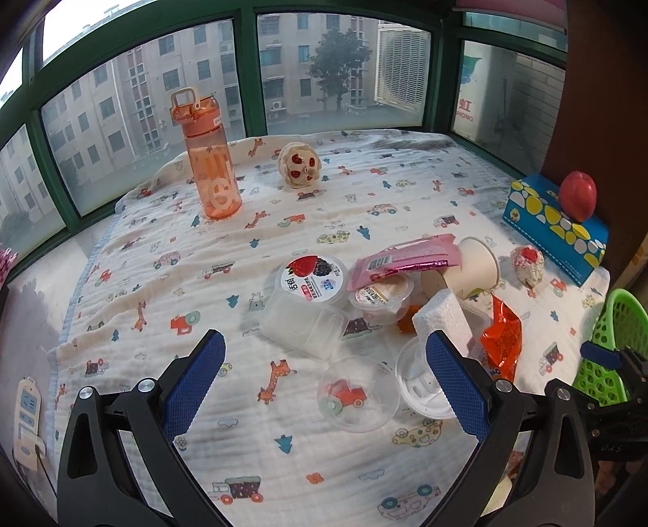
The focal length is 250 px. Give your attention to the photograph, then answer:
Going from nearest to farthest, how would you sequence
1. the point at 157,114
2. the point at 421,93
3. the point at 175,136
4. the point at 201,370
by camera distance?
1. the point at 201,370
2. the point at 157,114
3. the point at 175,136
4. the point at 421,93

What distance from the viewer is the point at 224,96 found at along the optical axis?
47.9cm

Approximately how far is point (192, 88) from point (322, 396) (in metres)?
0.411

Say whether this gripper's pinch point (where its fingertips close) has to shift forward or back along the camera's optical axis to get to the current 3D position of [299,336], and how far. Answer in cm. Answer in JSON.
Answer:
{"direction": "forward", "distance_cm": 12.2}

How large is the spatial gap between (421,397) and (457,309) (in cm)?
9.2

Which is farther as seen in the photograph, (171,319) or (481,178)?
(481,178)

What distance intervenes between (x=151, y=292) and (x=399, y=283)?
0.340m

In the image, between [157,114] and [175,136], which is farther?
[175,136]

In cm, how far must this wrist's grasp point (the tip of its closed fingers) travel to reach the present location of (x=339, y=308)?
15.5

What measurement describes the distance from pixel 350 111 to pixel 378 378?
707 mm

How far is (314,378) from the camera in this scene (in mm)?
229

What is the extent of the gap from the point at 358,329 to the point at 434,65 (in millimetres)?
861

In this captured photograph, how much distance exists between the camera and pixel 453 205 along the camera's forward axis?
1.423 ft

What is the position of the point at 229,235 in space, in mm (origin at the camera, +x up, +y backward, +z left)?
(43, -378, 154)

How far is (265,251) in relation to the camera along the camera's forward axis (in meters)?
0.357

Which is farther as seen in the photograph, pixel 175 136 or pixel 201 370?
pixel 175 136

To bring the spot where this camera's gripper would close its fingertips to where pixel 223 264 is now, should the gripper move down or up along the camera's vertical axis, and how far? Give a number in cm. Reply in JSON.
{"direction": "up", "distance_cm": 3.1}

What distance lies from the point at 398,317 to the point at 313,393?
0.115m

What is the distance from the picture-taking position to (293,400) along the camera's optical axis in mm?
212

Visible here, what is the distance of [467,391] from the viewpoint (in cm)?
6.8

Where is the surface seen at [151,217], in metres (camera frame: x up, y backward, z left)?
(0.097, -0.439, 0.378)

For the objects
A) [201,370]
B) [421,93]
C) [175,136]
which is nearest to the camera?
[201,370]

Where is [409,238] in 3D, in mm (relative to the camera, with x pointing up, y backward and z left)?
(35, -369, -128)

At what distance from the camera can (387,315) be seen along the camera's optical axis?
0.796 ft

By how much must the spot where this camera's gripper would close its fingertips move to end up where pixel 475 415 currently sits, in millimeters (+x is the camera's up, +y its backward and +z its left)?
(-16, 70, -50)

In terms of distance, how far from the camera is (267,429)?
0.190 meters

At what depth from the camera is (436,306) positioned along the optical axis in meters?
0.195
